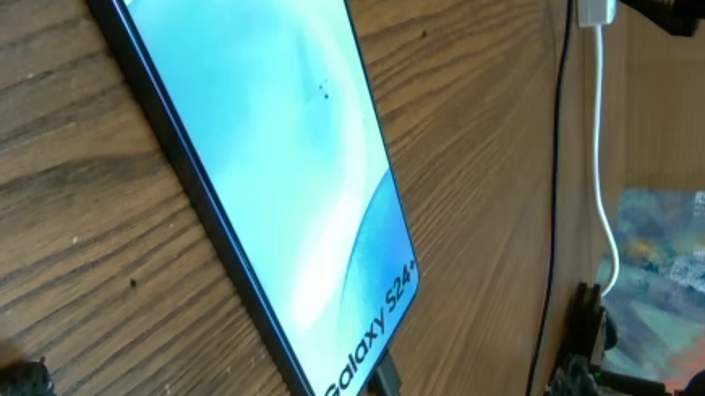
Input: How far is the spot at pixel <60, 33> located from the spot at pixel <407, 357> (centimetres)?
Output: approx 18.6 centimetres
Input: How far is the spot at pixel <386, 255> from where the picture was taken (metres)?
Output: Close to 0.187 metres.
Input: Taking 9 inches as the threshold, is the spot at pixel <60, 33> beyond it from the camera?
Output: no
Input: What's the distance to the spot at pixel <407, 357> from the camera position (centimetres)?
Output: It's roughly 22.9 centimetres from the lens.
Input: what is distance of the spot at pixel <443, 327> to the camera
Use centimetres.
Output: It's about 26.3 centimetres away.
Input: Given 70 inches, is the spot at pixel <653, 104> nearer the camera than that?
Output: yes
